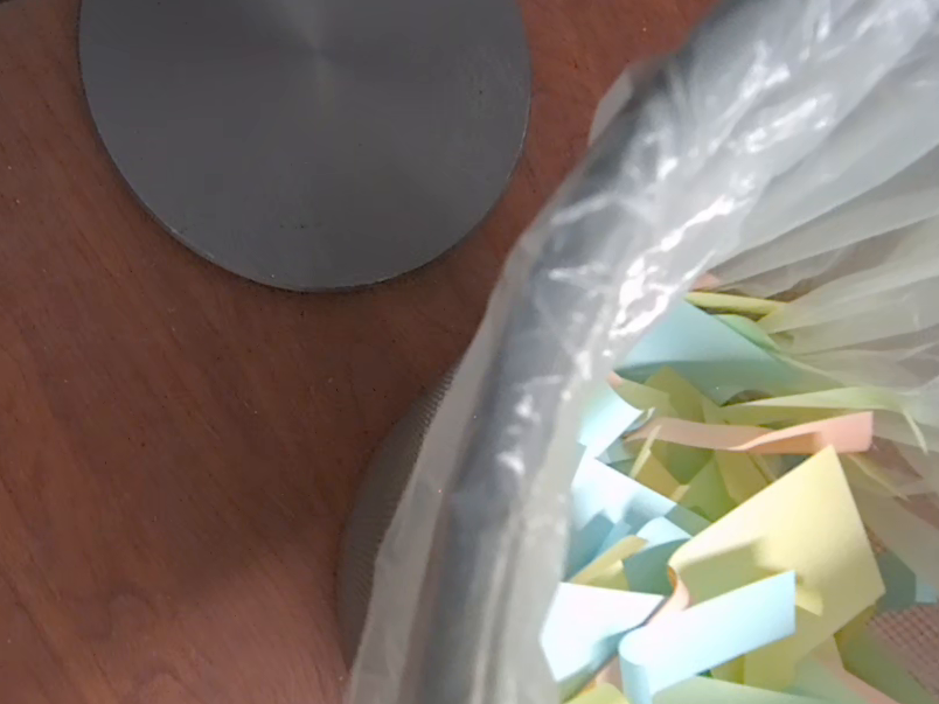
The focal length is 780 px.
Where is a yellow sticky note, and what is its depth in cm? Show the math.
Pixel: (798, 529)
Edges: (748, 501), (835, 629)
Size in the image = sqrt((835 - 748)^2 + (629 - 501)^2) = 155 px
True size: about 4.8 cm
Depth = focal length * true size / size in the image = 780 * 4.8 / 155 = 24.2 cm
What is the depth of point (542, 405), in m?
0.079
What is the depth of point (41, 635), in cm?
29.8
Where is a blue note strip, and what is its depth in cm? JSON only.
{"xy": [728, 626], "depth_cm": 21.6}
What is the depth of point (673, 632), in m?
0.209
